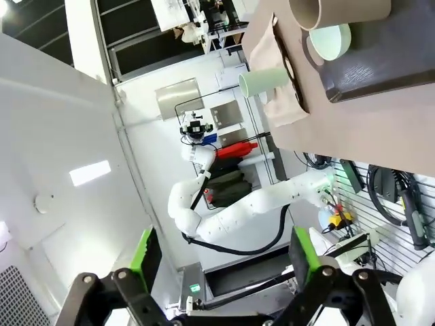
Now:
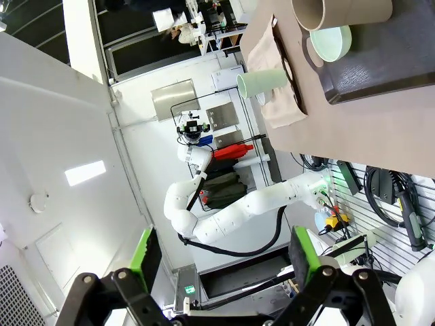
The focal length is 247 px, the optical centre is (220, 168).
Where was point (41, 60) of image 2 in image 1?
[44, 62]
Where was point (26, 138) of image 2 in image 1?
[31, 139]
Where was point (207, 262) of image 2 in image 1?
[212, 260]
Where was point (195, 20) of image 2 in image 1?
[198, 19]
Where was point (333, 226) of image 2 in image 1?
[336, 224]
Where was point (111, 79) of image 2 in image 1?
[114, 79]
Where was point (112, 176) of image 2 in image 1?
[117, 175]
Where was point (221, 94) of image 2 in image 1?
[225, 93]
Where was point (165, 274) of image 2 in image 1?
[170, 273]
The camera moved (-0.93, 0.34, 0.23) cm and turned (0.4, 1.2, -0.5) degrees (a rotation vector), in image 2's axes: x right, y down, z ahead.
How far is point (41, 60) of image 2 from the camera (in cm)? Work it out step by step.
Same point in image 1: (44, 62)
Lens distortion: too large to triangulate
Estimated depth ≈ 208.6 cm
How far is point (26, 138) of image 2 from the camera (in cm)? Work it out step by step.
Same point in image 1: (31, 139)
Lens distortion: too large to triangulate
Estimated depth ≈ 168.4 cm
